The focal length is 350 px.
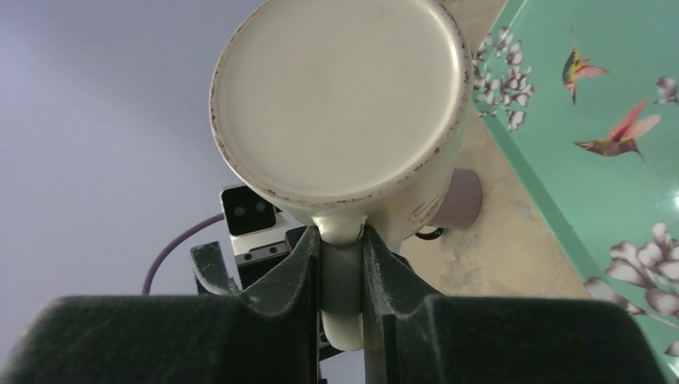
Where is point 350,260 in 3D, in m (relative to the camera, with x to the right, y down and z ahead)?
(0.001, 0.022, 0.121)

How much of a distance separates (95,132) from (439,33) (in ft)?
1.989

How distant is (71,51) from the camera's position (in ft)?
1.699

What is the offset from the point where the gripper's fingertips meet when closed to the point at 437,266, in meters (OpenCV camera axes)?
(0.147, 0.095, 0.404)

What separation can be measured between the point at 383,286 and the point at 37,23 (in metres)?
0.683

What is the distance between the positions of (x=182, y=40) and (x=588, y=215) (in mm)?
602

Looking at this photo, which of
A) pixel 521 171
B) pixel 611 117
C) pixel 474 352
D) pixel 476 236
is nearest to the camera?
pixel 474 352

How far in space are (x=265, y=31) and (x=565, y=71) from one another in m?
0.350

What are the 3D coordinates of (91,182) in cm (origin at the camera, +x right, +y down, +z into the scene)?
(-41.1, -2.6, 55.6)

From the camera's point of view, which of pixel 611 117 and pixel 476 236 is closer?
pixel 611 117

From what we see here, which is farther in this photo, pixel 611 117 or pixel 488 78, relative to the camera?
pixel 488 78

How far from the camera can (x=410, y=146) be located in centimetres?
10.8

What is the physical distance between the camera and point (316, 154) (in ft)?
0.370

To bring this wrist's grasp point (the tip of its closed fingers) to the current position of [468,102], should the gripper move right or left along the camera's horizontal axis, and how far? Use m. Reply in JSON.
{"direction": "right", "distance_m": 0.040}

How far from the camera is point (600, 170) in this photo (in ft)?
1.017

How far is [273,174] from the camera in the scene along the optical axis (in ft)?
0.369

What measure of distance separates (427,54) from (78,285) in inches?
27.31

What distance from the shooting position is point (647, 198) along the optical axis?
27.2 centimetres

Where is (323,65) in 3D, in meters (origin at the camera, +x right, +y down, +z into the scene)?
(-0.008, -0.046, 0.121)

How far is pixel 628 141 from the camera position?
289mm

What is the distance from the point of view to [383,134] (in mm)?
111

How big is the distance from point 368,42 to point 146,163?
561 mm

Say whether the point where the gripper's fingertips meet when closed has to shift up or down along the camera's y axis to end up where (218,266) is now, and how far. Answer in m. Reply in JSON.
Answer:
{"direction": "down", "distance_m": 0.032}

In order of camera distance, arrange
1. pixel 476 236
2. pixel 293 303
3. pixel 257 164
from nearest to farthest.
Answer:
pixel 293 303 → pixel 257 164 → pixel 476 236

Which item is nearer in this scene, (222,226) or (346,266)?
(346,266)

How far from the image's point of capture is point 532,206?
38.6 cm

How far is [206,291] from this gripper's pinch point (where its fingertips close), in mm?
124
